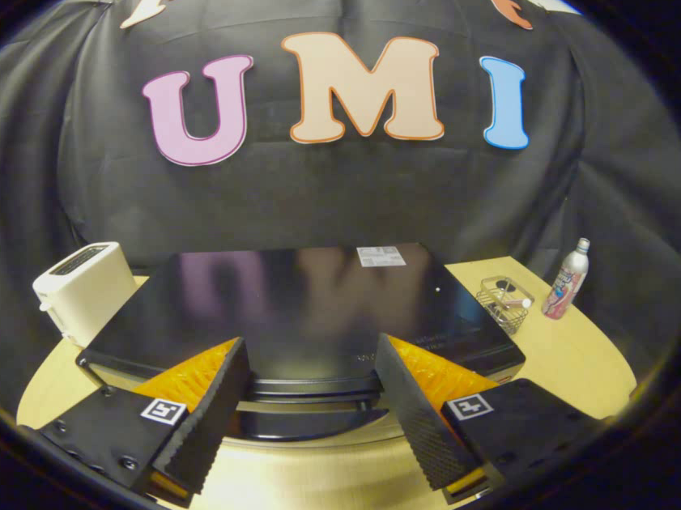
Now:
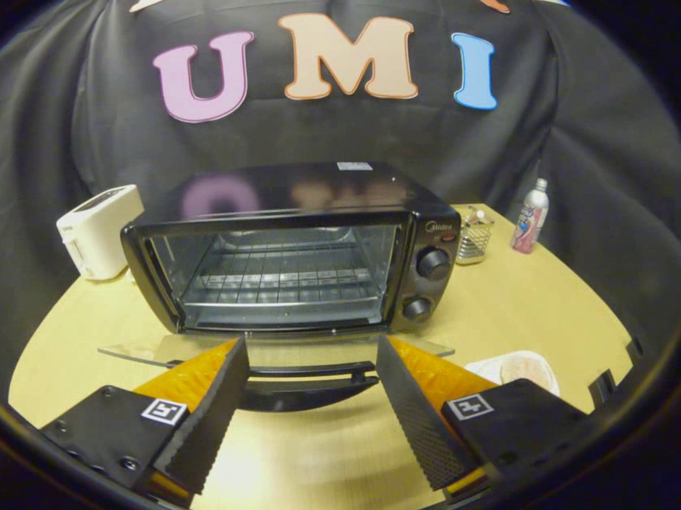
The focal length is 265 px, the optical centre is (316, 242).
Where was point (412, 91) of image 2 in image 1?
[438, 131]
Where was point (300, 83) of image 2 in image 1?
[308, 123]
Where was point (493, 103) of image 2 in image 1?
[525, 141]
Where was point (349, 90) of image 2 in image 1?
[366, 131]
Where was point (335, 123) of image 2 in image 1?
[349, 171]
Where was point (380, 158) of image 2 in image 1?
[402, 212]
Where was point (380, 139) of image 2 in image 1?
[401, 190]
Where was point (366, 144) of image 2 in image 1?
[385, 197]
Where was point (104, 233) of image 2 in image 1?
[84, 303]
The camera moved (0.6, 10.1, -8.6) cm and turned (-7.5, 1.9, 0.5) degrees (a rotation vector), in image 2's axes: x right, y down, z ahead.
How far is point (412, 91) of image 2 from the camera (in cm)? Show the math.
Match in image 1: (438, 131)
Lens distortion: too large to triangulate
Estimated depth ≈ 57.3 cm
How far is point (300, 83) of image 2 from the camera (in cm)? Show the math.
Match in image 1: (308, 123)
Lens distortion: too large to triangulate
Estimated depth ≈ 56.1 cm
